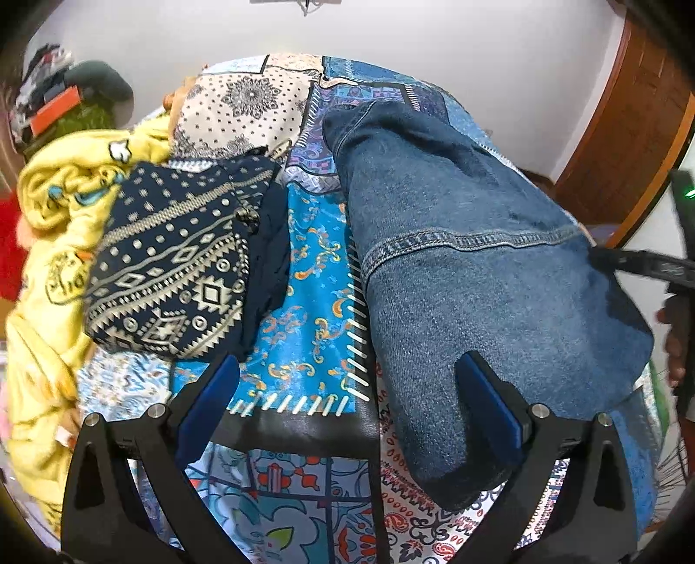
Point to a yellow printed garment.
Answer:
(52, 243)

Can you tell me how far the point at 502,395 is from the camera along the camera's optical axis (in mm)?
72

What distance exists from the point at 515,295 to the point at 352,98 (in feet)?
1.518

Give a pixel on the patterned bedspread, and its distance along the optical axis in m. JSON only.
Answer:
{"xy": [309, 304], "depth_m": 0.193}

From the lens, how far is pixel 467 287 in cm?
12.8

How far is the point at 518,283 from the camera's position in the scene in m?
0.135

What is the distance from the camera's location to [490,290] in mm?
128

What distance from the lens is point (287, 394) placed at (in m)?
0.161

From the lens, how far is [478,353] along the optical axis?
9.7 centimetres

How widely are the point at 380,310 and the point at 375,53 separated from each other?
4.574 feet

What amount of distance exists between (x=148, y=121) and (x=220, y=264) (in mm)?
365

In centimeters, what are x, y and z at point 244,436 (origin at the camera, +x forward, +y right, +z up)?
(14.2, -6.7, -10.2)

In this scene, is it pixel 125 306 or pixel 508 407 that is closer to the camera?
pixel 508 407

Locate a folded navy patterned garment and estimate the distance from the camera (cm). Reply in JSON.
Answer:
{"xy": [174, 260], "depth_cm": 20.7}

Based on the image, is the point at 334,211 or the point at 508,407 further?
the point at 334,211

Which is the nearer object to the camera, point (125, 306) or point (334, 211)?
point (125, 306)

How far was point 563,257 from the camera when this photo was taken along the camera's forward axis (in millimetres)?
160

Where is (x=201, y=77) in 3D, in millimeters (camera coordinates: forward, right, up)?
(329, -270, 372)

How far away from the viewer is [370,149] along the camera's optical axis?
0.629ft

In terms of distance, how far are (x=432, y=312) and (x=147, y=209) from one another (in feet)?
0.930
